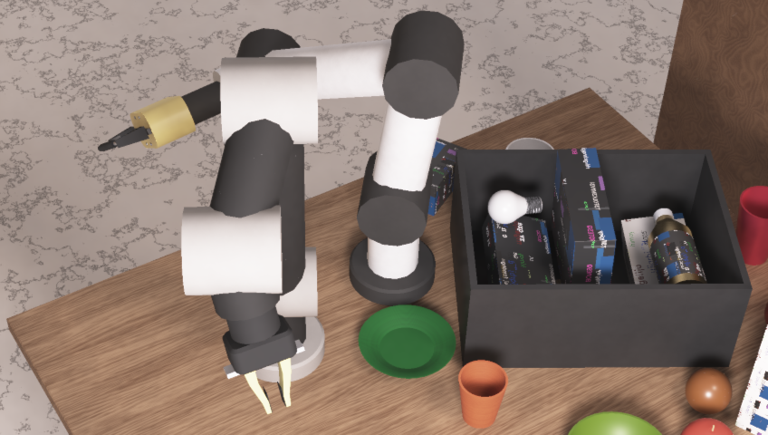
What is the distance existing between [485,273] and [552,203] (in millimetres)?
159

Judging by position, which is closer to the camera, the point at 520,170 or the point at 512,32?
the point at 520,170

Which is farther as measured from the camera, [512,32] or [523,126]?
[512,32]

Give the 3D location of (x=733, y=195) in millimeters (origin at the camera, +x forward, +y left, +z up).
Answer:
(2672, -665, 42)

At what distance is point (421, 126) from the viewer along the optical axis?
6.407ft

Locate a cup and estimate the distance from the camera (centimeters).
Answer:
(753, 225), 219.0 centimeters

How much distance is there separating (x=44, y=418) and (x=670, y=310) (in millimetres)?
1591

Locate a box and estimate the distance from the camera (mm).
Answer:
(517, 252), 2108 mm

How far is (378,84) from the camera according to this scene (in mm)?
1948

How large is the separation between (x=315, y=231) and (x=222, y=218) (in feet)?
2.426

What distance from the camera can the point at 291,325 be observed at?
2.011 m

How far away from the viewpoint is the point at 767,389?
6.372ft

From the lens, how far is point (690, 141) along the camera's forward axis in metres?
2.727

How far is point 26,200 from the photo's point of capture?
3559 mm

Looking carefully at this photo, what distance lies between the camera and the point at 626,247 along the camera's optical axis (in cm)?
219.7

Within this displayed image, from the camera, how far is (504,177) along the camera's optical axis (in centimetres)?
221.3

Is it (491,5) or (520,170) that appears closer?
(520,170)

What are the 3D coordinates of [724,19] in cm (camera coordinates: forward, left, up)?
(251.3, -61.1, 35.5)

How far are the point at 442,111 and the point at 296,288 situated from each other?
31.9cm
